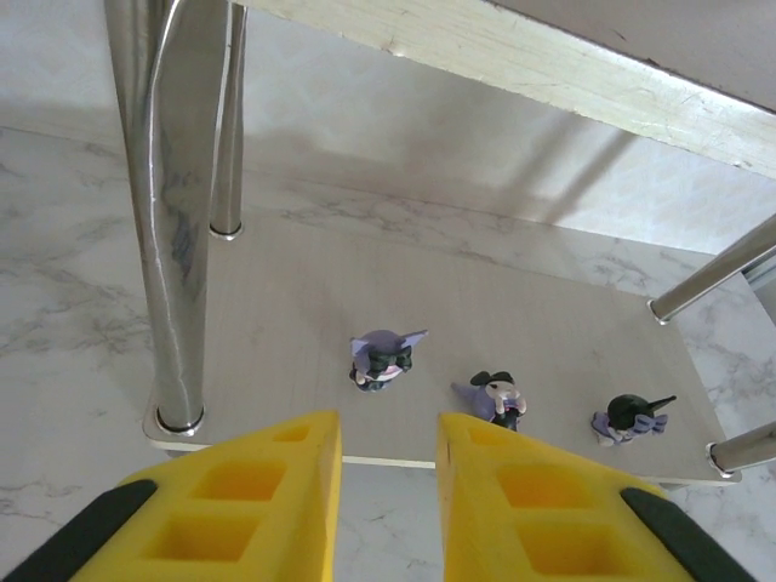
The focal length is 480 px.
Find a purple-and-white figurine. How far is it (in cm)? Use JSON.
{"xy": [628, 418], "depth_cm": 36.4}
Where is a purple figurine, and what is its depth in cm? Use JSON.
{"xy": [381, 352], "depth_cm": 30.8}
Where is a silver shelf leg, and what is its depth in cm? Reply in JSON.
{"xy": [167, 43], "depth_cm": 9.8}
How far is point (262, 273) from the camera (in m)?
0.376
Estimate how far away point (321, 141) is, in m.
0.499
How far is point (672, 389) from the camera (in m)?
0.458
